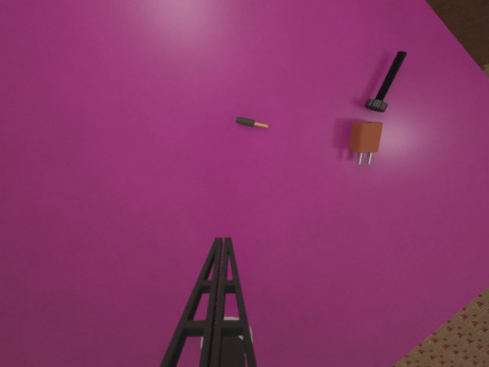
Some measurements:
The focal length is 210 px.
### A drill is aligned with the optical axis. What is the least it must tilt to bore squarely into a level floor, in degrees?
19°.

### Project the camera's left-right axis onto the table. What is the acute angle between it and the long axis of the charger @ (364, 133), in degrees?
88°.

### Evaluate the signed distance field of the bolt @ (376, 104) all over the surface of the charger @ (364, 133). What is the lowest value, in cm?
1.3 centimetres.

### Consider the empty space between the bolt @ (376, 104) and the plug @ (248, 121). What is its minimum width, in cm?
12.0 centimetres.

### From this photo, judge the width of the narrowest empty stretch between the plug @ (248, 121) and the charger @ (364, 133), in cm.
10.8 centimetres.

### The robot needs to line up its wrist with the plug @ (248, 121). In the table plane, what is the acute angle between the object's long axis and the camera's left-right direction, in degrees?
11°.

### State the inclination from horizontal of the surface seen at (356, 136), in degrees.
88°.

